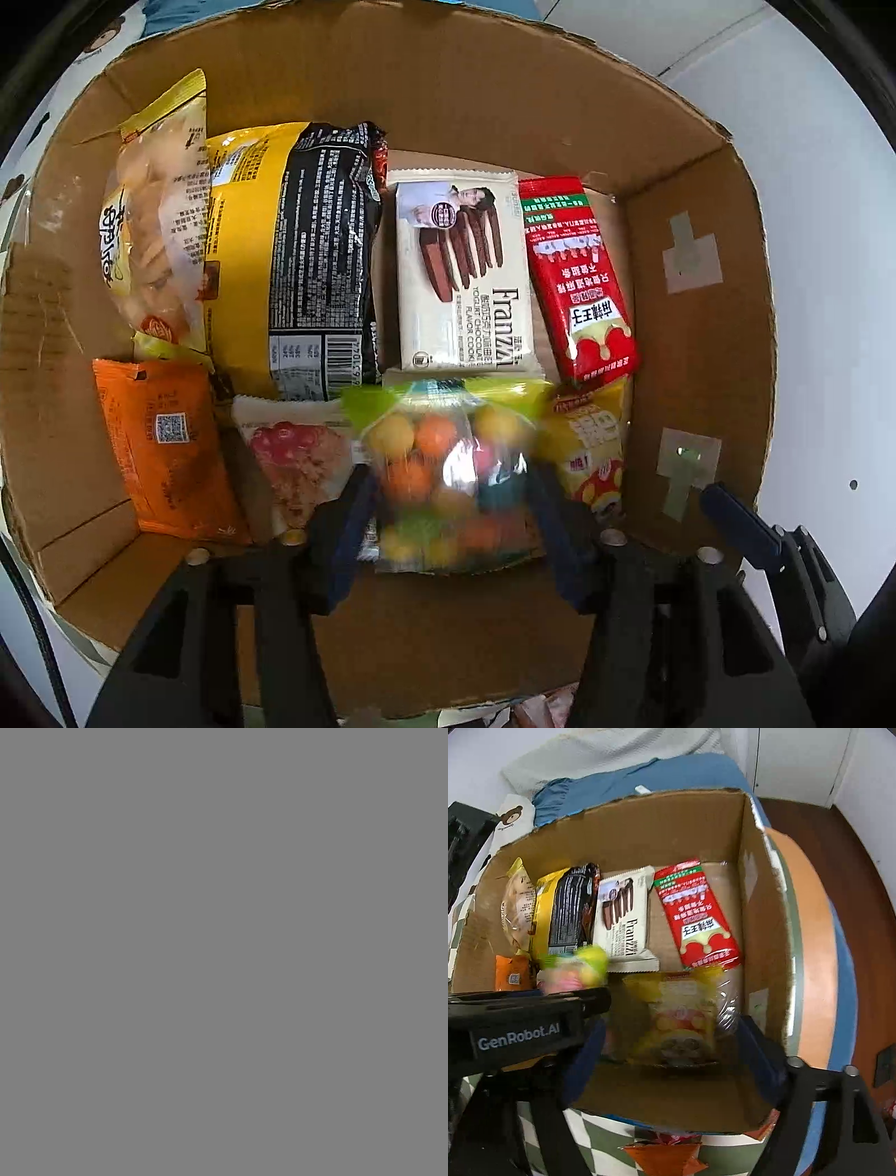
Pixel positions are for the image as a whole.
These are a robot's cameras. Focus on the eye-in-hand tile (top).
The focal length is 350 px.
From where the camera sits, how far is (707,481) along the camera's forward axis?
14.1 cm

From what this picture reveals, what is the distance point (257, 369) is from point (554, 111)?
0.186 metres

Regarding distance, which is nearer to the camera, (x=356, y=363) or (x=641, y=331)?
(x=356, y=363)

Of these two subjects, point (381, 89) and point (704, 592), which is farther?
point (381, 89)

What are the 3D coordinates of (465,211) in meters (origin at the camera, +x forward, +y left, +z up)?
(0.149, -0.007, 0.080)

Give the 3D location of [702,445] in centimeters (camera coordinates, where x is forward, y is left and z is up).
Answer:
(14.9, -13.8, -3.6)

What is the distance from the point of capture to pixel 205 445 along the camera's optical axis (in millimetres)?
123

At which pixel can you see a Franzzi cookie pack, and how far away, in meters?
(465, 274), 0.150 meters

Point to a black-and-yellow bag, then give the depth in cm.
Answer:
(303, 252), 12.6 cm

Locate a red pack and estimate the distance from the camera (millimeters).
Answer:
(577,279), 181 millimeters

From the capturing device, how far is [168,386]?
11.0 centimetres

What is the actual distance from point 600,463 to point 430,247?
0.128 meters

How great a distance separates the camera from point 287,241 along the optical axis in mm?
123

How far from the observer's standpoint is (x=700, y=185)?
13.6 cm

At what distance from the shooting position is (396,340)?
160 mm

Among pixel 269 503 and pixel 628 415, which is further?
pixel 628 415

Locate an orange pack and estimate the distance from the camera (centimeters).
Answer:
(162,443), 11.0 centimeters

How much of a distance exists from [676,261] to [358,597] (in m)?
0.252

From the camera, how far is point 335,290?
0.134m

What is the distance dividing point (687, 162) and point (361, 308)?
0.674 feet

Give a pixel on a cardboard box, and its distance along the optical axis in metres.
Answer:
[689, 313], 0.160 metres

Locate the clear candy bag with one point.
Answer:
(448, 470)

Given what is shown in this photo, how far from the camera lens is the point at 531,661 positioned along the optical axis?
95mm
